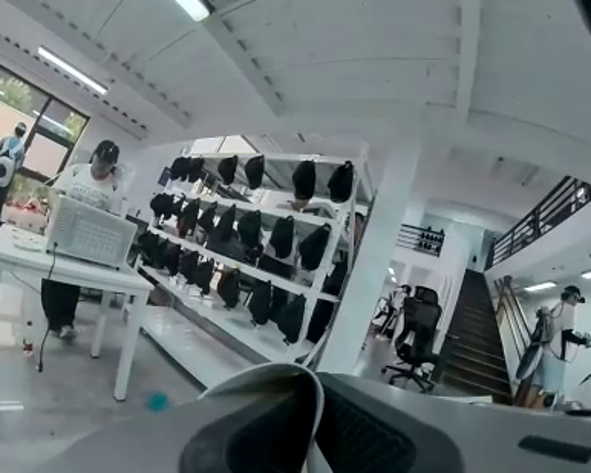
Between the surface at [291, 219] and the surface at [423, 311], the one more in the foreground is the surface at [291, 219].
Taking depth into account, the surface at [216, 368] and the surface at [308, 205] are one hundred forty-eight centimetres apart.
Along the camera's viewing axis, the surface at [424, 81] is one hundred sixty-four centimetres out.
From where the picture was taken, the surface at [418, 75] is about one hundred sixty-one centimetres away.
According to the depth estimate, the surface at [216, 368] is one hundred sixty-four centimetres from the camera.
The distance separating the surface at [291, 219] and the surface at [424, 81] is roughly one hundred sixty-six centimetres.
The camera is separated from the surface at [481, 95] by one hundred forty-five centimetres.
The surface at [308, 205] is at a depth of one hundred seventy-four centimetres.
